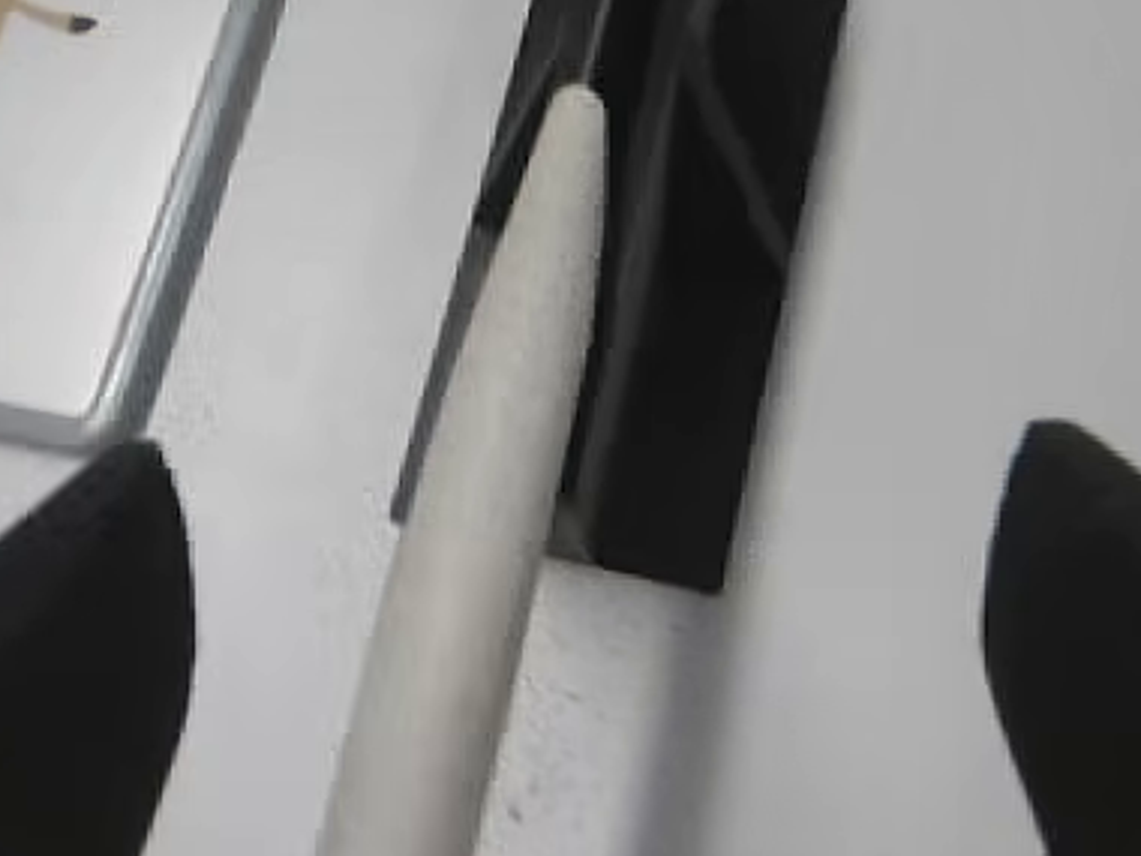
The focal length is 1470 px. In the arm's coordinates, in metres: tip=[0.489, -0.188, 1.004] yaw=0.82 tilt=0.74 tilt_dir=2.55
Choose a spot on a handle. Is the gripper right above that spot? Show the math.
Handle: pixel (469, 629)
Going straight down, the gripper lands at: (723, 650)
Gap right in the picture ≈ -0.026 m
Gap up in the picture ≈ -0.002 m
Picture right, in the arm's axes = (cos(yaw), sin(yaw)) = (cos(0.82), sin(0.82)) = (0.682, 0.731)
Picture up, in the arm's axes = (-sin(yaw), cos(yaw)) = (-0.731, 0.682)
Move = gap right * picture right + gap up * picture up = -0.026 * (0.682, 0.731) + (-0.002) * (-0.731, 0.682) = (-0.016, -0.020) m
Goal = tip + move = (0.489, -0.188) + (-0.016, -0.020) = (0.473, -0.208) m
Length of the move = sqrt((-0.016)^2 + (-0.020)^2) = 0.026 m
Lined up (within 0.02 m)? 0.026 >= 0.02, so no
